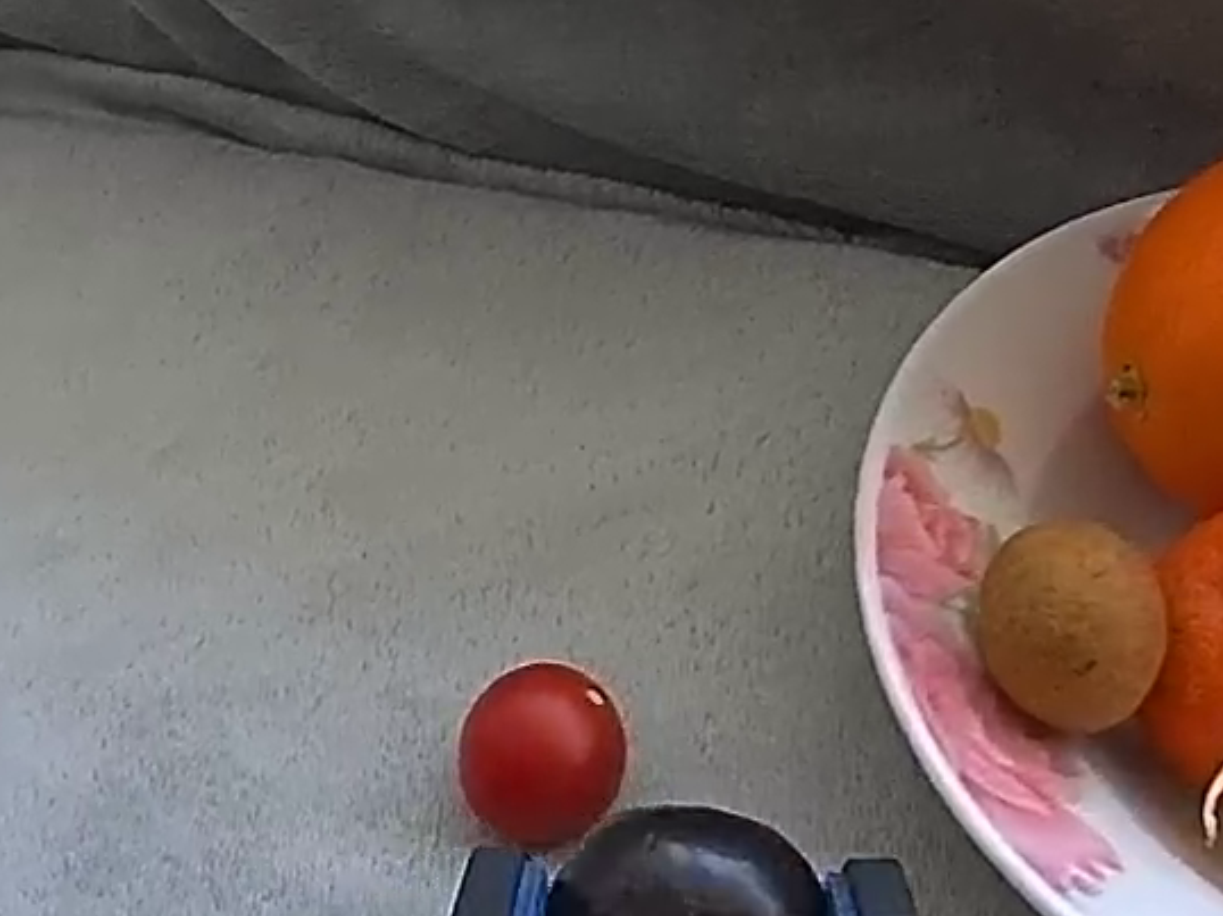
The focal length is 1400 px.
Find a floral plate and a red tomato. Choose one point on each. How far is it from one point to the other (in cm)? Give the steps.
Floral plate: pixel (992, 435), depth ≈ 21.6 cm
Red tomato: pixel (537, 753), depth ≈ 19.2 cm
Difference across the image ≈ 8.3 cm
Depth difference = 21.6 − 19.2 = 2.4 cm
Total distance = √(difference across the image² + depth difference²) = √(8.3² + 2.4²) = 8.6 cm
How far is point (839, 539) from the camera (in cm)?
23.4
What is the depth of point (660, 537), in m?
0.240
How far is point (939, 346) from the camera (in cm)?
21.9
